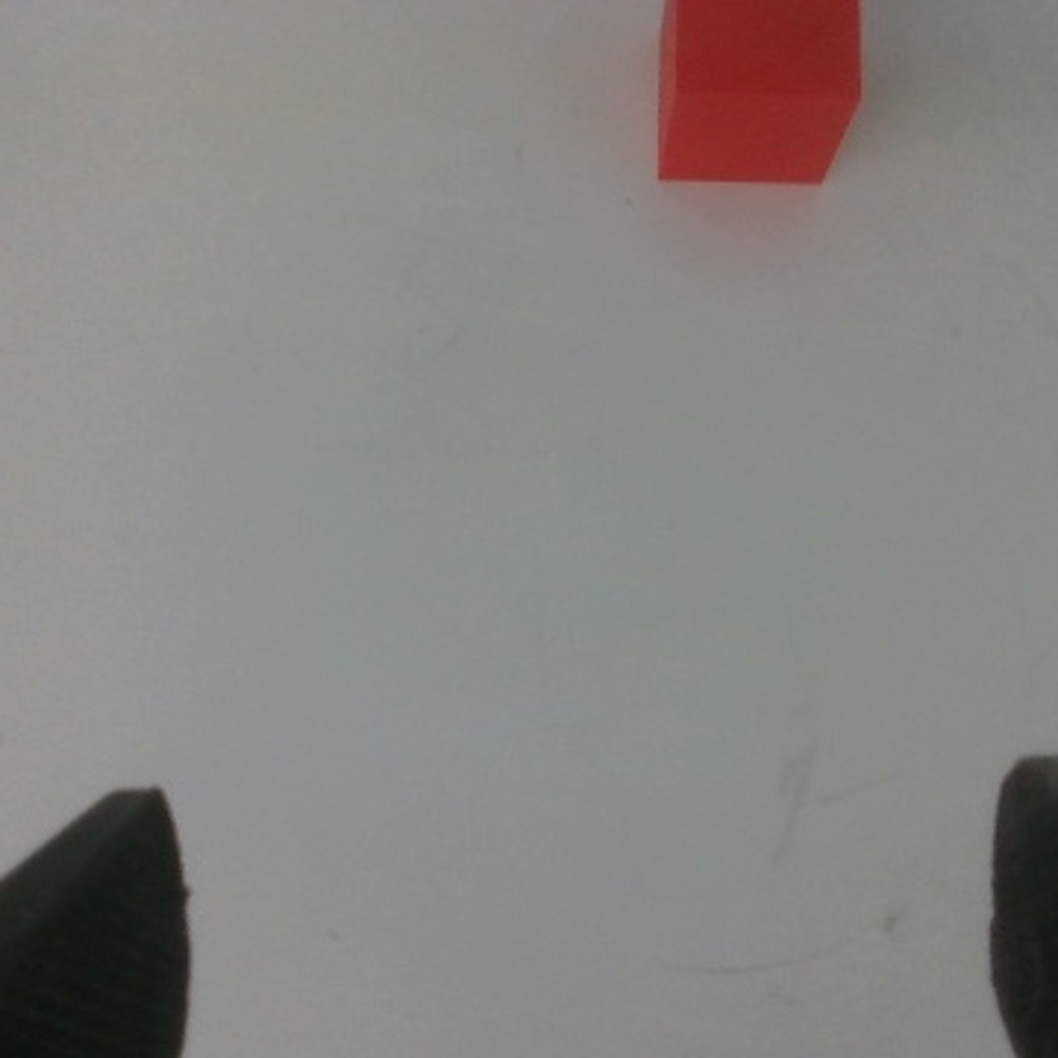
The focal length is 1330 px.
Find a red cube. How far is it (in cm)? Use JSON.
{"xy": [756, 54], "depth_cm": 35.0}
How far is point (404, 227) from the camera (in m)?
0.394
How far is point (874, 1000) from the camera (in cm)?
34.4
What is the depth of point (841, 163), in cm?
39.8
